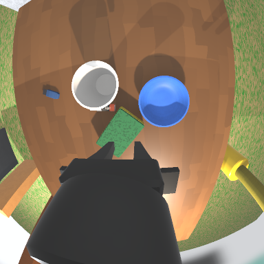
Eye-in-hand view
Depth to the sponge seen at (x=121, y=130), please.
Around 24.0 centimeters.
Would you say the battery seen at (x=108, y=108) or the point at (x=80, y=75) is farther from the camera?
The battery seen at (x=108, y=108).
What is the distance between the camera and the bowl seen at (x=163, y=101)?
Around 24.0 centimeters.
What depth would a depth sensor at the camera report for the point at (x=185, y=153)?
Around 28.7 centimeters.
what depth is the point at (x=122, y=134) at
Around 24.3 centimeters.
